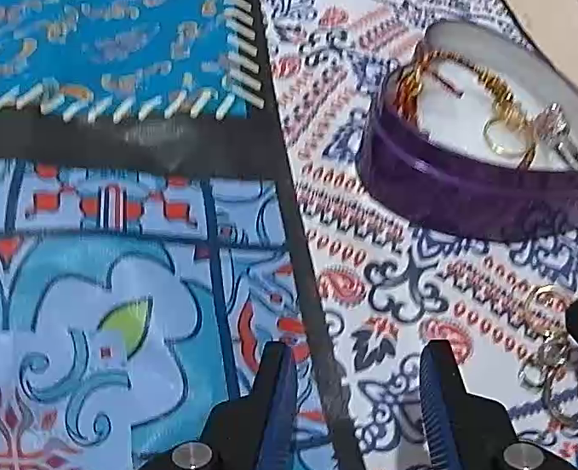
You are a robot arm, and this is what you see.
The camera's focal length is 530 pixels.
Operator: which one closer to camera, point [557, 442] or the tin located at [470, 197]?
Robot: point [557, 442]
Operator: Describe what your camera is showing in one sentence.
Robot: Your gripper's two dark fingers point toward brightly patterned cloths, with an open purple container holding jewelry at the upper right and more shiny metal pieces at the right edge.
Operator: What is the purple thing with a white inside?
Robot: An open container holding jewelry
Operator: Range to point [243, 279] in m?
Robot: roughly 0.168 meters
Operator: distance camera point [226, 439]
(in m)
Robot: roughly 0.088 meters
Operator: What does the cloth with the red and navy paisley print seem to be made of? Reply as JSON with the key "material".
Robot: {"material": "fabric"}
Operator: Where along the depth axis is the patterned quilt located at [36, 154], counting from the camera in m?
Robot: roughly 0.169 meters
